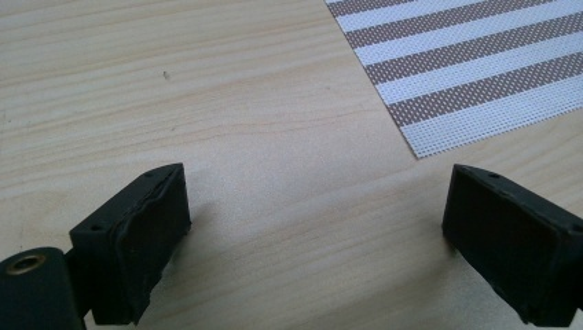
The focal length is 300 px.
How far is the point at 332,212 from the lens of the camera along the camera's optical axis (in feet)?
0.335

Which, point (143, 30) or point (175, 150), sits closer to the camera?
point (175, 150)

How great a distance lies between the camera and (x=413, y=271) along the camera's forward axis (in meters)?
0.093

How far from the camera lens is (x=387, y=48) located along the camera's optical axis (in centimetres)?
13.8

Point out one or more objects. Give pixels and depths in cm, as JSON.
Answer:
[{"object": "tabletop", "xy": [206, 103], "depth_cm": 12.4}]

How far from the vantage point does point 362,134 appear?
117 mm

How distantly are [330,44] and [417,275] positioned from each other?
104 mm

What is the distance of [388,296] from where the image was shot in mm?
90

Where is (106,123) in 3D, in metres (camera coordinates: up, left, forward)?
(0.017, 0.075, 0.119)

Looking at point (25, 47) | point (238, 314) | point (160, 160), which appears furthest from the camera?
point (25, 47)

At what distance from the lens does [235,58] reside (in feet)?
0.445

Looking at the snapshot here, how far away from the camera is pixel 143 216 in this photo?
66mm

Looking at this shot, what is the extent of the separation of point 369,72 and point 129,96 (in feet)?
0.339

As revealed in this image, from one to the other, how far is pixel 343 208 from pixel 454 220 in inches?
1.34

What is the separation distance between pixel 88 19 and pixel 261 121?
0.109 metres

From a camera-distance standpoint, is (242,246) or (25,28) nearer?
(242,246)

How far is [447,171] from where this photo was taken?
0.109 meters

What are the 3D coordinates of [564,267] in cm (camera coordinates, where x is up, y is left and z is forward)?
(-1.9, -5.2, 5.6)
